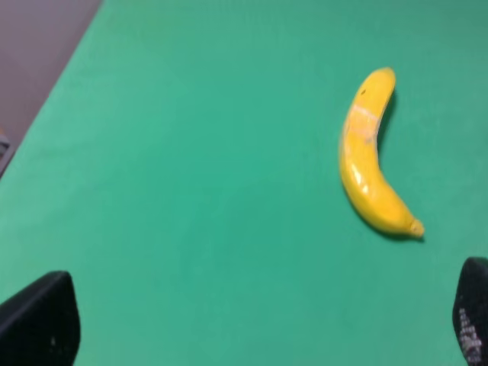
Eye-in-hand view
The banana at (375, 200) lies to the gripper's right.
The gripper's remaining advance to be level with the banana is 9.6 inches.
